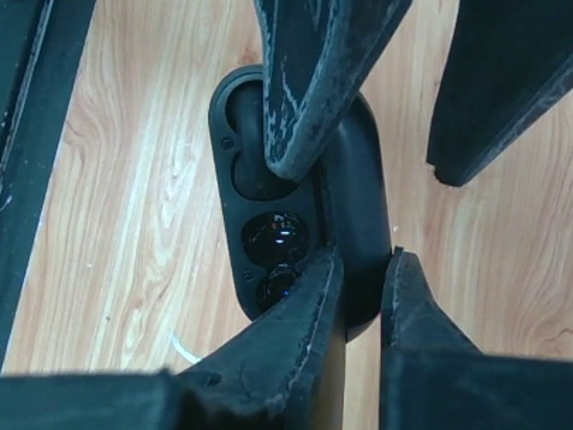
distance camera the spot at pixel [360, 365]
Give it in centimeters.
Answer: The estimated depth of the spot at pixel [360, 365] from the camera is 40.7 centimeters.
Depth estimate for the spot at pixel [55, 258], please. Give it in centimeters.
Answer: The spot at pixel [55, 258] has a depth from the camera of 42.6 centimeters.
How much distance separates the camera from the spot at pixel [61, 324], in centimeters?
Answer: The camera is separated from the spot at pixel [61, 324] by 41.8 centimeters.
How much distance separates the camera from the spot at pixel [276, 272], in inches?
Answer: The distance from the camera to the spot at pixel [276, 272] is 5.8 inches.
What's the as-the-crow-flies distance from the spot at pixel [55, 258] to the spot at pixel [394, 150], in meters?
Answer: The distance separating the spot at pixel [55, 258] and the spot at pixel [394, 150] is roughly 0.239 meters.
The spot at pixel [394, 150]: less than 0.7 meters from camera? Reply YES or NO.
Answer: YES.
